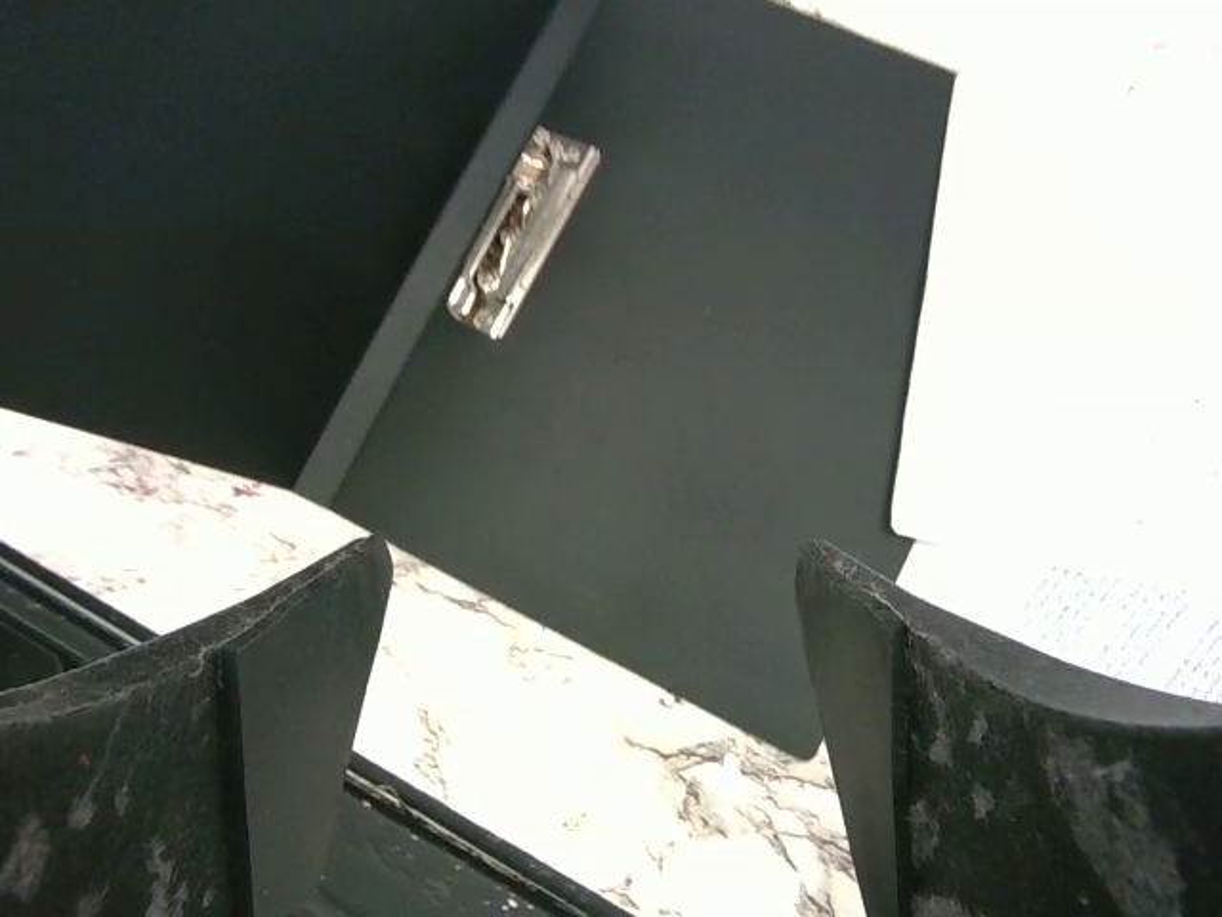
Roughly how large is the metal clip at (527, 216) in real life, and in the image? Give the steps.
True size ≈ 9.7 cm
Edges: (467, 326), (569, 140)
Apparent size = √((569 - 467)² + (326 - 140)²) = 212 px
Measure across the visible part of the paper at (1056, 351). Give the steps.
True size ≈ 21.9 cm
Edges: (1056, 67), (1056, 554)
Apparent size = 554 - 67 = 487 px
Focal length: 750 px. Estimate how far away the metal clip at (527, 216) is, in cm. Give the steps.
Depth = focal length · true size / apparent size = 750 · 9.7 / 212 = 34.3 cm
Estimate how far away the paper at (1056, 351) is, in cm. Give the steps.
Depth = focal length · true size / apparent size = 750 · 21.9 / 487 = 33.7 cm
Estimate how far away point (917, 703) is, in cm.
8.9
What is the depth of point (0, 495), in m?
0.355
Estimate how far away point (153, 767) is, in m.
0.076
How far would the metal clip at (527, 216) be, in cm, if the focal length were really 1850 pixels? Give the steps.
Depth = focal length · true size / apparent size = 1850 · 9.7 / 212 = 84.6 cm
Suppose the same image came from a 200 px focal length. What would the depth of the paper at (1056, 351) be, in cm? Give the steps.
Depth = focal length · true size / apparent size = 200 · 21.9 / 487 = 9.0 cm
